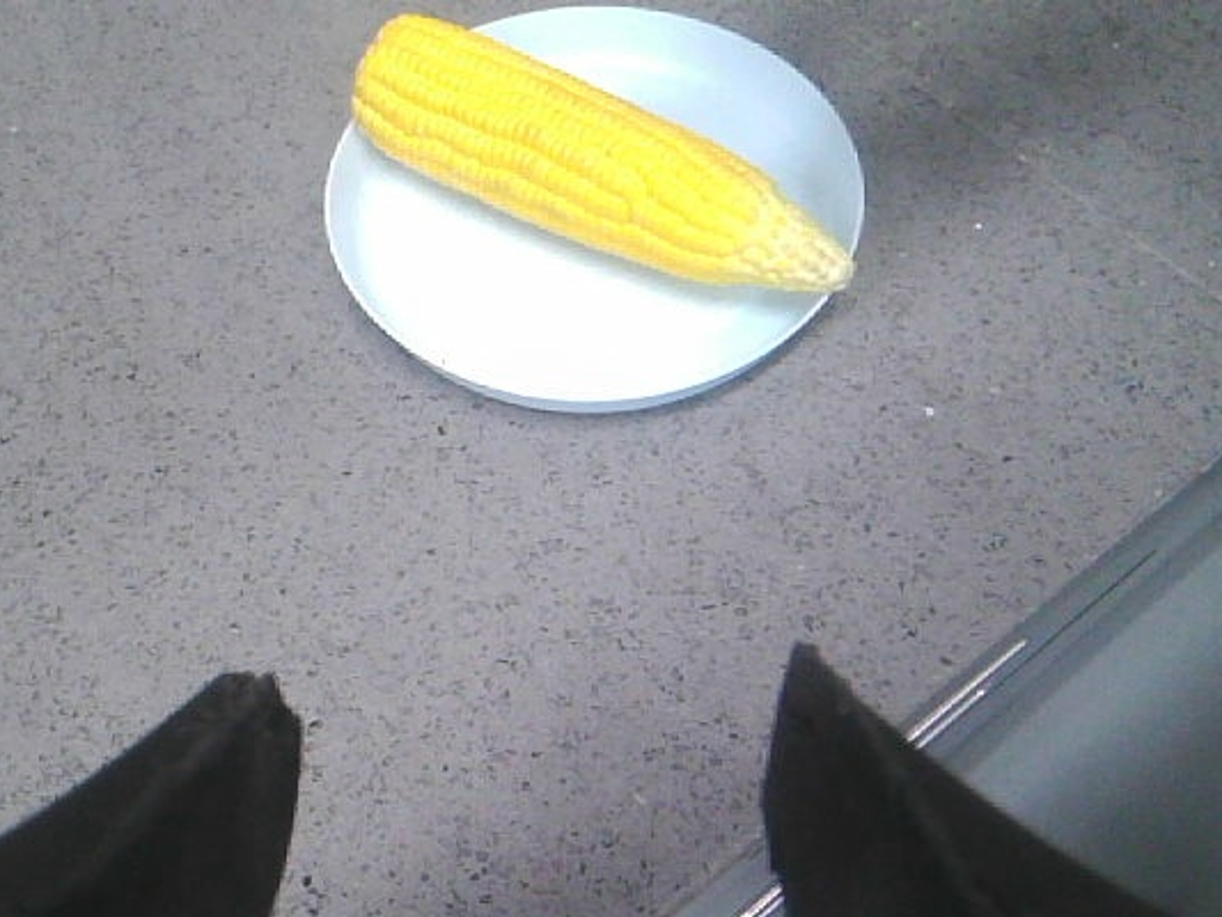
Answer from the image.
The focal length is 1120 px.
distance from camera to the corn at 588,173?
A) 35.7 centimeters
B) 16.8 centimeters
A) 35.7 centimeters
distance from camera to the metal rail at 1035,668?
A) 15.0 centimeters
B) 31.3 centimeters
B) 31.3 centimeters
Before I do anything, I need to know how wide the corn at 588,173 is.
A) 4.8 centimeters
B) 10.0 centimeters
A) 4.8 centimeters
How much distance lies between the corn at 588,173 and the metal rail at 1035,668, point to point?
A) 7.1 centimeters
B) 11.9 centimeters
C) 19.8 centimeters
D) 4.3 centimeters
C) 19.8 centimeters
